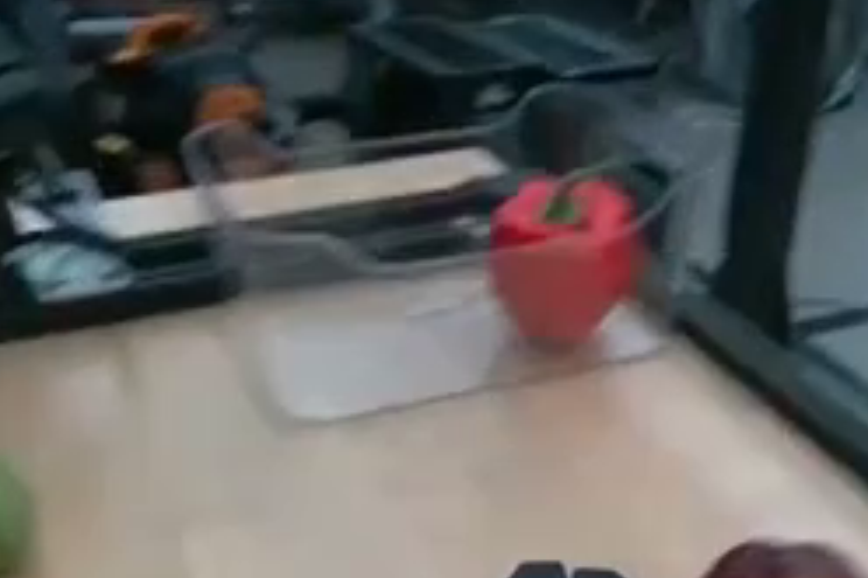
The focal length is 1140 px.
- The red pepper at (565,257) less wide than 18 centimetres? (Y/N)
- Y
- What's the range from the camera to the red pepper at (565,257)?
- 58.5 centimetres
